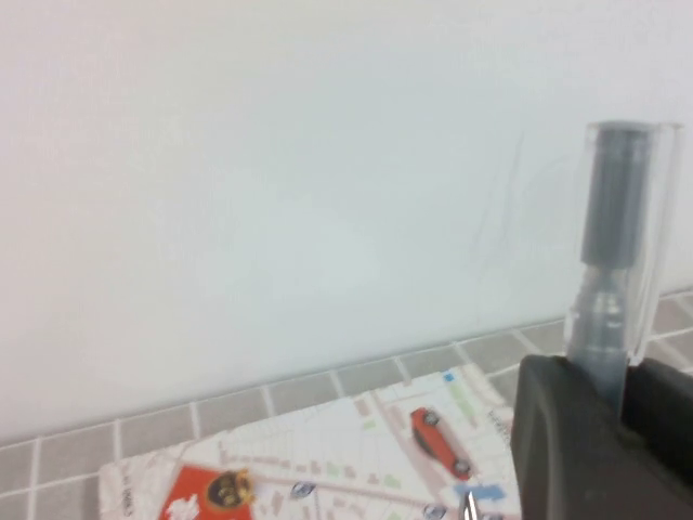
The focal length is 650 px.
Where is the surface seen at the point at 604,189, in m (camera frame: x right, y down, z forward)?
(0.043, -0.013, 0.107)

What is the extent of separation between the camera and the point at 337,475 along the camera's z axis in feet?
1.27

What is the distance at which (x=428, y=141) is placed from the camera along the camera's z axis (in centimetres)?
41.4

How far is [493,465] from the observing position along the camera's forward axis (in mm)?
392

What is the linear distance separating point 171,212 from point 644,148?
0.33 metres

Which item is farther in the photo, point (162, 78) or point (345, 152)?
point (345, 152)

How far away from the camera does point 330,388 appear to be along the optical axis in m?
0.47

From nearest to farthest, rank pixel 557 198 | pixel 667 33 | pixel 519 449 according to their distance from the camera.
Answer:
pixel 519 449, pixel 667 33, pixel 557 198

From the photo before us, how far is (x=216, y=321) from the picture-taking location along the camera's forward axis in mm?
442

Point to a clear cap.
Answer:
(616, 244)

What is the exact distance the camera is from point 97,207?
37.7 centimetres

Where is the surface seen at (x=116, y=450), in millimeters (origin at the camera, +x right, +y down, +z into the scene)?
(-145, 118, 431)

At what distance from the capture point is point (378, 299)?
0.47 m

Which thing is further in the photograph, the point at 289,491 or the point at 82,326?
the point at 82,326

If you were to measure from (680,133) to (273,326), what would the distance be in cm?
31.7

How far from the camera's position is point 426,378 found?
1.523 feet

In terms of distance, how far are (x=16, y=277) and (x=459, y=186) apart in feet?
0.92

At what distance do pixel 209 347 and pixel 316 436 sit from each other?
0.323ft
